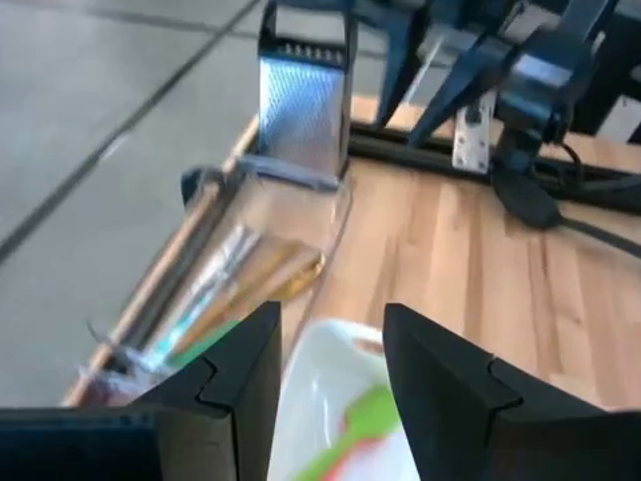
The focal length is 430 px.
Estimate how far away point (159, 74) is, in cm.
255.6
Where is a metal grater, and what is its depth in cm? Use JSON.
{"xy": [305, 67], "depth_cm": 49.5}
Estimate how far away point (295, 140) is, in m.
0.57
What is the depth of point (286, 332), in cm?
46.1
